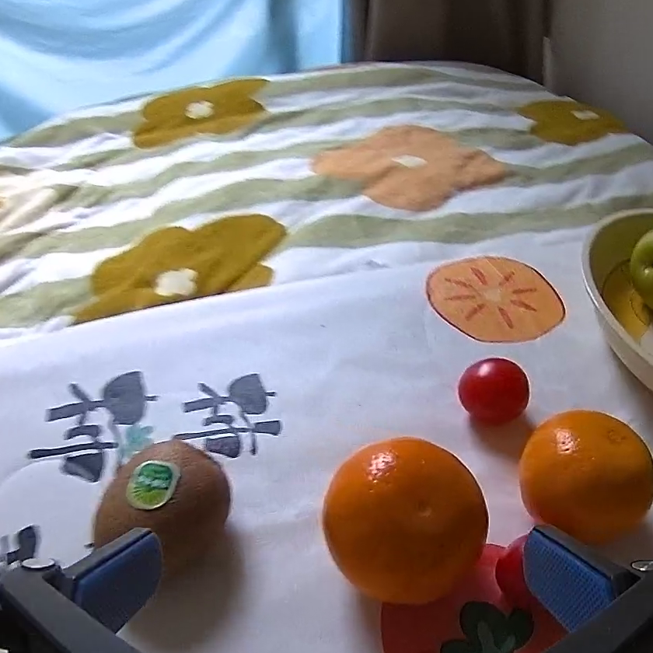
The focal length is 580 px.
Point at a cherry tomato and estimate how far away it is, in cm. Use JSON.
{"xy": [494, 392], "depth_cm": 26.3}
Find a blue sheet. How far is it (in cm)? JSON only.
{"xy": [105, 26], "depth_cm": 116.3}
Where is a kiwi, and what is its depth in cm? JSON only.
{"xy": [163, 504], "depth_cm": 20.9}
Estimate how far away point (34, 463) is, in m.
0.266
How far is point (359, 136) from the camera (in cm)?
91.3
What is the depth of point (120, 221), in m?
0.789
